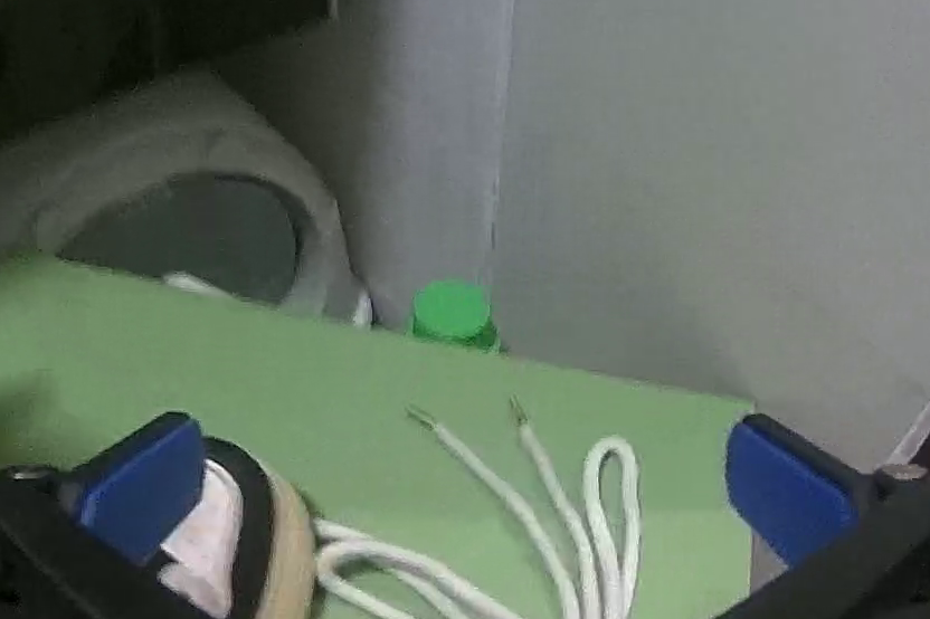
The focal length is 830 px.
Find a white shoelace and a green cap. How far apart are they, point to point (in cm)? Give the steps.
White shoelace: pixel (597, 597), depth ≈ 33.0 cm
Green cap: pixel (454, 310), depth ≈ 51.0 cm
Difference across the image ≈ 12.6 cm
Depth difference = 51.0 − 33.0 = 18.0 cm
Distance = √(difference across the image² + depth difference²) = √(12.6² + 18.0²) = 22.0 cm
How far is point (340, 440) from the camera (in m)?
0.384
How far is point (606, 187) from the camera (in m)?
0.449
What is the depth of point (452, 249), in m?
0.605
